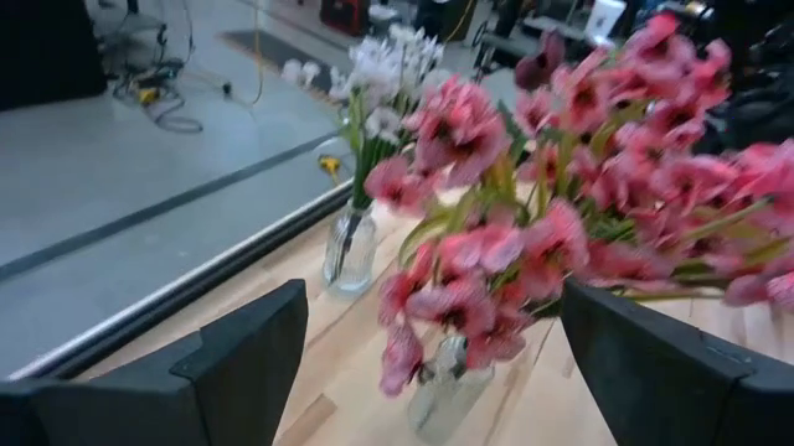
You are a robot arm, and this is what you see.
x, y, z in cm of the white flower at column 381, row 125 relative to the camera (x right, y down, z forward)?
(-1.7, -8.9, 35.1)
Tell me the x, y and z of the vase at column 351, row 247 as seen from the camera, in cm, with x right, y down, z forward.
(-5.9, 2.4, 48.3)
